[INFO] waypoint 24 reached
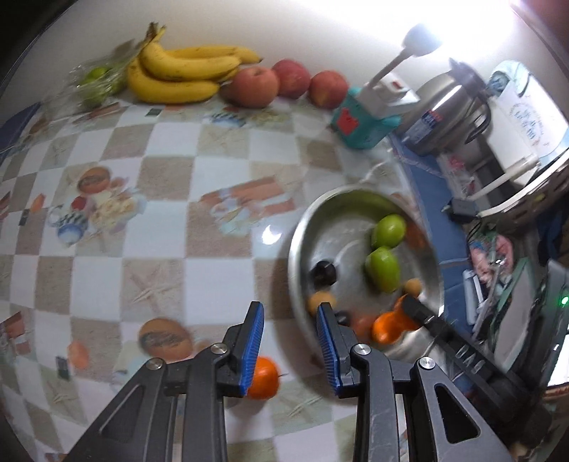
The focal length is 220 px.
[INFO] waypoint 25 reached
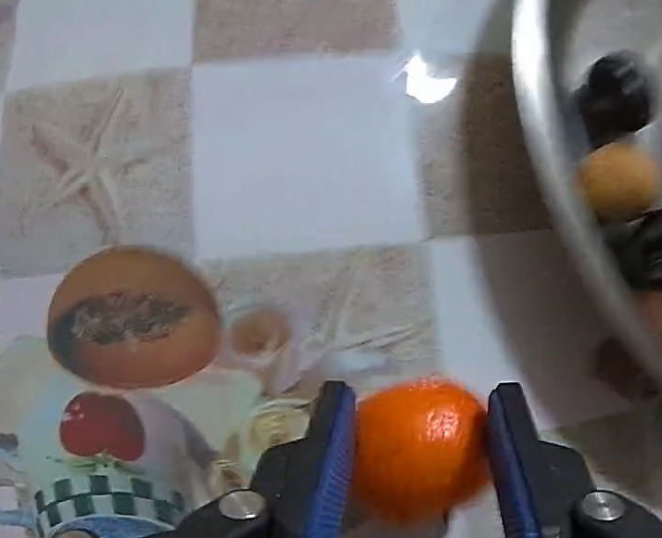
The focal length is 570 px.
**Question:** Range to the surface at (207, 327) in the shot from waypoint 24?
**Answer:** 7.0 inches

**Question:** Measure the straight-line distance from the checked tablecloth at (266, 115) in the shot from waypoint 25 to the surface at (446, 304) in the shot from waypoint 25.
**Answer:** 3.1 inches

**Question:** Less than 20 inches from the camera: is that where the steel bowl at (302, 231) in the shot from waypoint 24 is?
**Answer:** Yes

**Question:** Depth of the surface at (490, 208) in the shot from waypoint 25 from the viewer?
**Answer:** 6.6 inches

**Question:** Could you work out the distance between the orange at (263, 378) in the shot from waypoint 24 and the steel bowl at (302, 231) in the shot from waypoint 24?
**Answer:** 5.2 inches

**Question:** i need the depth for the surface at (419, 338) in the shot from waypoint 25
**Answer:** 6.4 inches

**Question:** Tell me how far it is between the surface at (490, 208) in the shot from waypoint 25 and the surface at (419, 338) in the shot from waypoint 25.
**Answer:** 1.8 inches

